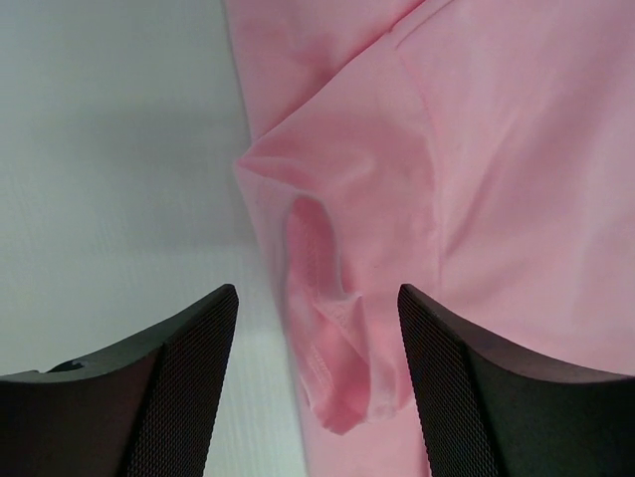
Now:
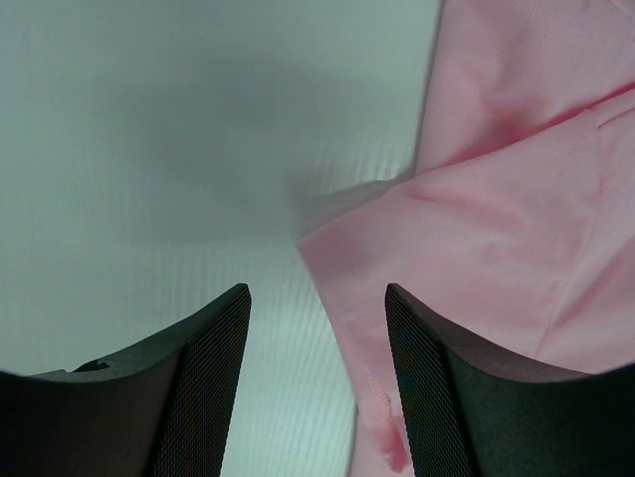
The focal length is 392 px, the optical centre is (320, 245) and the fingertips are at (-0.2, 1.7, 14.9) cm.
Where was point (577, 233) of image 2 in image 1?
[424, 154]
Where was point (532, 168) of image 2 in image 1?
[352, 102]
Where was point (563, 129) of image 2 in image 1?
[365, 57]
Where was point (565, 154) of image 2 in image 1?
[377, 81]
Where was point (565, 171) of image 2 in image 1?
[384, 97]
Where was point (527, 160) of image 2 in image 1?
[343, 96]
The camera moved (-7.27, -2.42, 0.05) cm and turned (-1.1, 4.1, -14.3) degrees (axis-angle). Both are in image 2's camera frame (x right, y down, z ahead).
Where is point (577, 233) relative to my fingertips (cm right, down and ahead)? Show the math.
Match in image 1: (424, 154)
Lens distortion: small
With the camera's turn undone = (424, 154) rotated by (1.1, -4.1, 14.3) degrees = (415, 173)
Shift in x = 415 - 577 = -162 px
Pixels from centre = 415 - 320 = 95 px
Depth = (focal length × move right - pixels from centre × move ahead) / shift = (392 × (-7.27) - 95 × 0.05) / (-162) = (-2849.84 - 4.75) / (-162) = -2854.59 / (-162) = 17.6 cm
Right of the camera ≈ 11.7 cm
Down from the camera ≈ -0.5 cm
Offset = (right, down, depth) - fingertips = (11.7, -0.5, 17.6) - (-0.2, 1.7, 14.9) = (11.9, -2.2, 2.7) cm
Between the fingers? no
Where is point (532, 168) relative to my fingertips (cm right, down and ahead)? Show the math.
Match in image 1: (352, 102)
Lens distortion: small
With the camera's turn undone = (352, 102) rotated by (1.1, -4.1, 14.3) degrees = (360, 103)
Shift in x = 360 - 532 = -172 px
Pixels from centre = 360 - 320 = 40 px
Depth = (focal length × move right - pixels from centre × move ahead) / shift = (392 × (-7.27) - 40 × 0.05) / (-172) = (-2849.84 - 2) / (-172) = -2851.84 / (-172) = 16.6 cm
Right of the camera = (x - centre x) × depth / focal length = (532 - 320) × 16.6 / 392 = 9.0 cm
Down from the camera = (y - centre y) × depth / focal length = (168 - 245) × 16.6 / 392 = -3.3 cm
Offset = (right, down, depth) - fingertips = (9.0, -3.3, 16.6) - (-0.2, 1.7, 14.9) = (9.2, -5.0, 1.7) cm
Between the fingers? no
